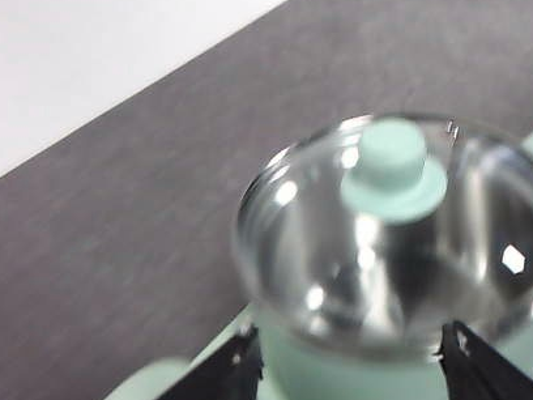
Q: Is the knob at column 393, row 170 less than 11 centimetres from the gripper's fingertips? Write 1 for yes and 0 for no.
A: 0
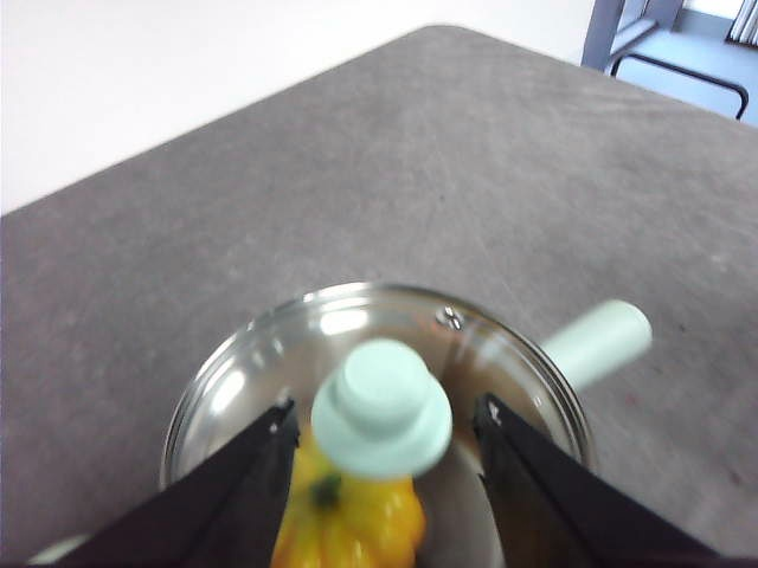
Q: Is the pumpkin at column 354, row 516 less than 6 centimetres from the gripper's fingertips? Write 1 for yes and 0 for no.
A: 0
